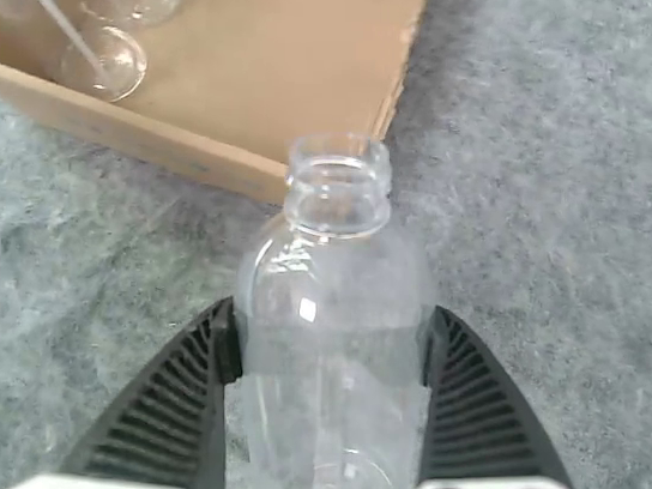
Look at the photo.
Guess how far the box floor seen at (x=273, y=53) is from the lens. Tell me briefly.
In camera coordinates, the box floor seen at (x=273, y=53) has a depth of 28.3 cm.
Pixel (x=344, y=346) — depth? Tell me briefly.
The camera sees pixel (x=344, y=346) at a depth of 12.8 cm.
Is it pixel (x=13, y=422) or pixel (x=388, y=14) that's closer to the camera? Tell me briefly.
Looking at pixel (x=13, y=422) and pixel (x=388, y=14), what sits nearer the lens is pixel (x=13, y=422).
Pixel (x=171, y=462) — depth? Tell me briefly.
From the lens, pixel (x=171, y=462) is about 8.7 cm away.
